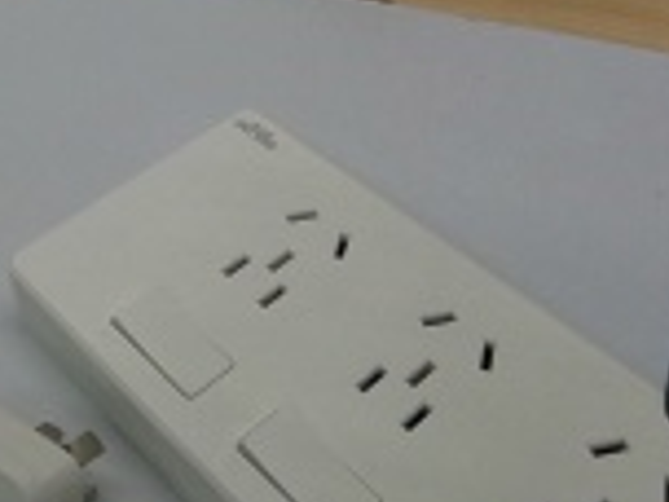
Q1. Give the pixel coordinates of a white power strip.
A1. (411, 424)

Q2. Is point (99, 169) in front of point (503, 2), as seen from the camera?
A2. yes

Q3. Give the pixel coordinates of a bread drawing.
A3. not in the image

